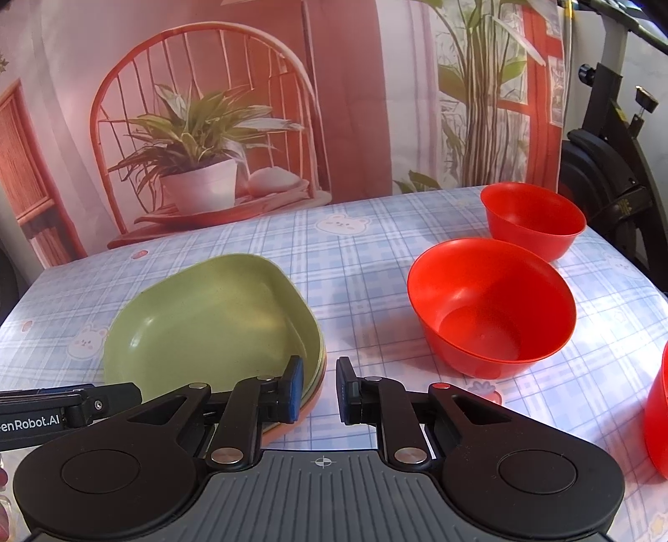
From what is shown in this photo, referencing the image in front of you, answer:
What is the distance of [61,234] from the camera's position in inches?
20.33

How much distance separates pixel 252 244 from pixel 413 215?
20.0cm

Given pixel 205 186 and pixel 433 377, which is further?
pixel 205 186

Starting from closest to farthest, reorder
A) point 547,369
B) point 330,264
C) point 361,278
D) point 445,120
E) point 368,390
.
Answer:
point 368,390
point 547,369
point 361,278
point 330,264
point 445,120

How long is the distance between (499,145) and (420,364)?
49.8 centimetres

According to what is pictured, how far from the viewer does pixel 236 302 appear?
0.676 ft

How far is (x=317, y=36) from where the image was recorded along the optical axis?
355 millimetres

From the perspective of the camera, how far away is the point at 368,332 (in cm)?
23.7

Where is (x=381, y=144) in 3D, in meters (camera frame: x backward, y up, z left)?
(-0.490, 0.251, -0.106)

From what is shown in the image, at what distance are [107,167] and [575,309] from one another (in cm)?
68.5

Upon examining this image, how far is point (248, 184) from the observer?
51.6 cm

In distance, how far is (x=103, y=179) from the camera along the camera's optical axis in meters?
0.47

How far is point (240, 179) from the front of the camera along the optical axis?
50.7cm

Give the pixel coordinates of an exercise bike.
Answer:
(606,167)

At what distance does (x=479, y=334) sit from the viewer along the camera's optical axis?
0.21m

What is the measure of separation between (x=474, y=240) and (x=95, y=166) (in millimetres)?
624

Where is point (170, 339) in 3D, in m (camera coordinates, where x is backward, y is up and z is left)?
(-0.191, -0.032, 0.099)

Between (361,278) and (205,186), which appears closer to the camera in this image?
(361,278)
